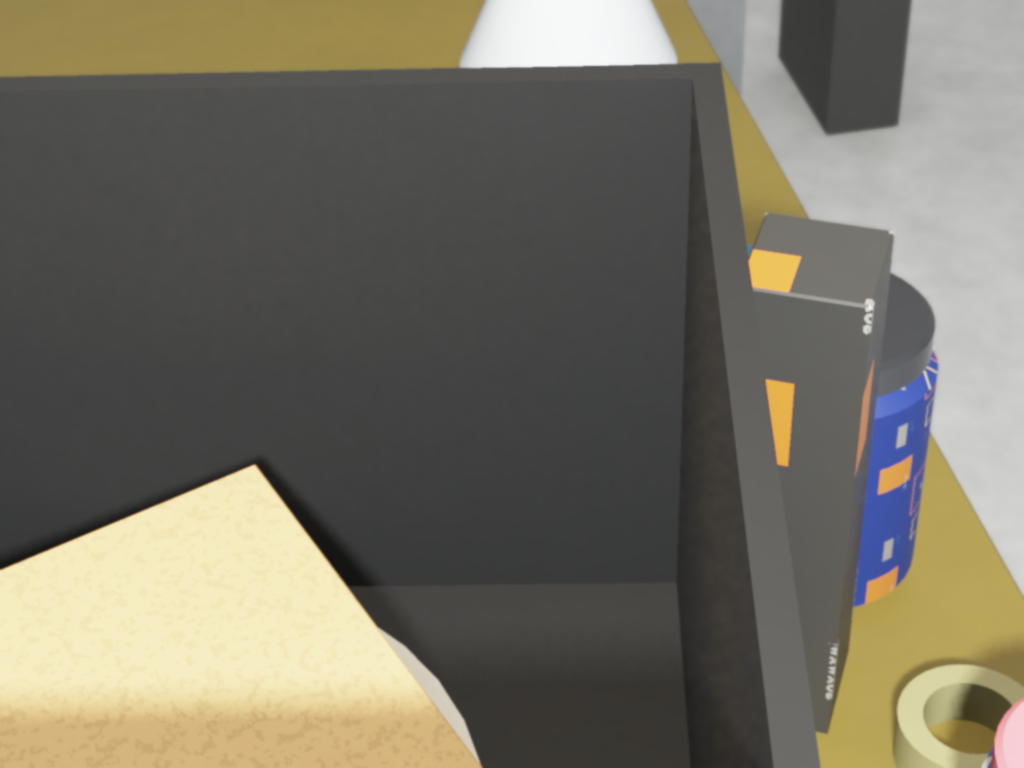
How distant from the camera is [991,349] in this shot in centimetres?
190.8

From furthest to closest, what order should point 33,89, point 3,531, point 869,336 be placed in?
point 3,531, point 33,89, point 869,336

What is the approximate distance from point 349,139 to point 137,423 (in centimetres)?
14.3

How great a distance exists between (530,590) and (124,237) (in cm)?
20.7

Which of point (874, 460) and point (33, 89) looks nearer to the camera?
point (33, 89)

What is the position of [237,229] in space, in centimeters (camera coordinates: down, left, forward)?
(-5.1, 9.0, 64.7)

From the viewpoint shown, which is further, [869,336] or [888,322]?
[888,322]

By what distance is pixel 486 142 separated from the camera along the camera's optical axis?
625mm

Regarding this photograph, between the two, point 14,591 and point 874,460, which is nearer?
point 14,591

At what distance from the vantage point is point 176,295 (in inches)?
26.14

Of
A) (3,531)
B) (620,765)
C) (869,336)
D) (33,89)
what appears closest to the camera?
(869,336)

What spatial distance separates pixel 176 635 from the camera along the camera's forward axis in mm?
596

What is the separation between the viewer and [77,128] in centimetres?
62.4

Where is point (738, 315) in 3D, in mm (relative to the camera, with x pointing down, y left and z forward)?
(-18, -59, 513)

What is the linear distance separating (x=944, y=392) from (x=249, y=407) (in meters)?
1.27

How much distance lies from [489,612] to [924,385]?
181mm

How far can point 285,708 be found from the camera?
577 millimetres

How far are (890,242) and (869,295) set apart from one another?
0.096ft

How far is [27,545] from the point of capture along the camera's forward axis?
29.02 inches

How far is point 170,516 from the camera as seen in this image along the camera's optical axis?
2.074ft

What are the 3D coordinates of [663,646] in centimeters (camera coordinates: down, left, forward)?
(9.6, -5.5, 71.9)

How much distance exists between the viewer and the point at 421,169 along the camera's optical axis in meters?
0.63

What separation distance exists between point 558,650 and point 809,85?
162.4 centimetres
